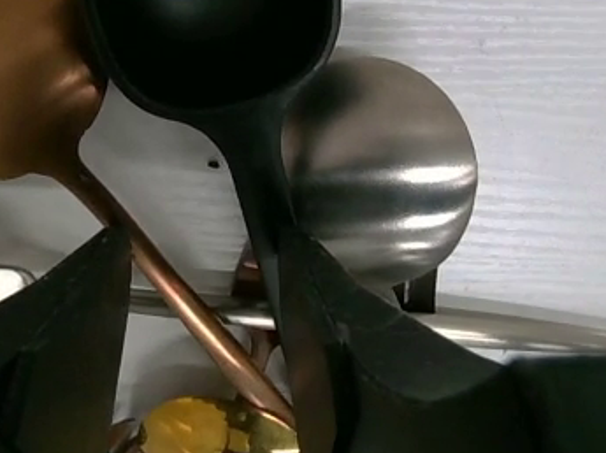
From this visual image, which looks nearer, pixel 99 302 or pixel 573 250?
pixel 99 302

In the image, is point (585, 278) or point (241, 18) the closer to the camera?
point (241, 18)

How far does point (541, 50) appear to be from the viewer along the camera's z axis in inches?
6.38

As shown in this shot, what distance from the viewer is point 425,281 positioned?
0.19m

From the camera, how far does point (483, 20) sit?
0.511ft

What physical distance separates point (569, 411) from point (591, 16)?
0.15 m

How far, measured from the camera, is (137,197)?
0.16 metres

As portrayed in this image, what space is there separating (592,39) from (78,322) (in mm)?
132

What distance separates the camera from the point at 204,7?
0.12 m

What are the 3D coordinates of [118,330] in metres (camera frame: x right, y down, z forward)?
(-0.036, 0.020, 0.131)

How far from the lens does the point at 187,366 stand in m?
0.19

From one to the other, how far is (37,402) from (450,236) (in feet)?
0.32

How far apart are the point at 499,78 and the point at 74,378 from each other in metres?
0.12

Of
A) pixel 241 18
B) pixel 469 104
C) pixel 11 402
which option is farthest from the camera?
pixel 469 104

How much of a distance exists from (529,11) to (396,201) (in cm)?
5.5

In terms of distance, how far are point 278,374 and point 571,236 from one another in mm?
86

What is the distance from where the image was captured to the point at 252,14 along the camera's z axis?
125 millimetres

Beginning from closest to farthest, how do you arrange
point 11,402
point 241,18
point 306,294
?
1. point 11,402
2. point 306,294
3. point 241,18

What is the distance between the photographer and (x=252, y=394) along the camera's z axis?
0.17 metres

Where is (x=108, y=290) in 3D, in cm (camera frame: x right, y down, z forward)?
(-3.5, 1.1, 12.0)

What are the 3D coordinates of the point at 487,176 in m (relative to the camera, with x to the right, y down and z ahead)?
(0.046, -0.013, 0.177)

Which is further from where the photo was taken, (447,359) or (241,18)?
(241,18)

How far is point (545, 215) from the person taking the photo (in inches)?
7.34
